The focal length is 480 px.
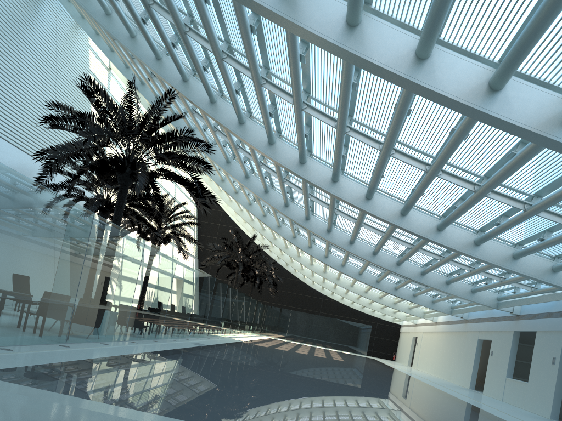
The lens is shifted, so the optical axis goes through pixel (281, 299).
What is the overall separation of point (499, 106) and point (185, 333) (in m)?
13.9

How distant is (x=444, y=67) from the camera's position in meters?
5.81

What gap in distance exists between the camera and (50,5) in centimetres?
2006

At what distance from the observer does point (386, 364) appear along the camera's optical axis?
31668 millimetres

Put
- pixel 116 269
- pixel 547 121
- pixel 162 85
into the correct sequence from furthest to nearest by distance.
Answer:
pixel 162 85 → pixel 116 269 → pixel 547 121

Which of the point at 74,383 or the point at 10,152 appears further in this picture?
the point at 10,152

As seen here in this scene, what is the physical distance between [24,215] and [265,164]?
363 inches

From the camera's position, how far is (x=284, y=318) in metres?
41.6

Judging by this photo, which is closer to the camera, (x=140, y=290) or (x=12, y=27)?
(x=140, y=290)

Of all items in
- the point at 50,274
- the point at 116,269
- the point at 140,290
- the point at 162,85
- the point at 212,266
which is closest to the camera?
the point at 50,274

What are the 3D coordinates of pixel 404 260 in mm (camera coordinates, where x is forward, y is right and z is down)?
(16654, 4288, -1351)

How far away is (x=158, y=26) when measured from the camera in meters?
10.3

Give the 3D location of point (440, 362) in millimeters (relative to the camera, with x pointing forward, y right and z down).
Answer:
(27000, 9027, 3538)

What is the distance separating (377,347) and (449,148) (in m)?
35.6

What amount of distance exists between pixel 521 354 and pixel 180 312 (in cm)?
1340

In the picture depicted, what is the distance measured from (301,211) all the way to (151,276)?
23.6 feet

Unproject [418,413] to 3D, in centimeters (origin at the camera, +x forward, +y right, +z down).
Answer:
(967, 278, 231)

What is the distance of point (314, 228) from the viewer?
1815 cm

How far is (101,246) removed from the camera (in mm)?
10054

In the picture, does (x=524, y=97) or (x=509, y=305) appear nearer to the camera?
(x=524, y=97)

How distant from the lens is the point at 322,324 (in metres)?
41.3

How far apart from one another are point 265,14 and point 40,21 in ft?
58.5

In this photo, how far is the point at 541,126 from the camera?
5.67 m
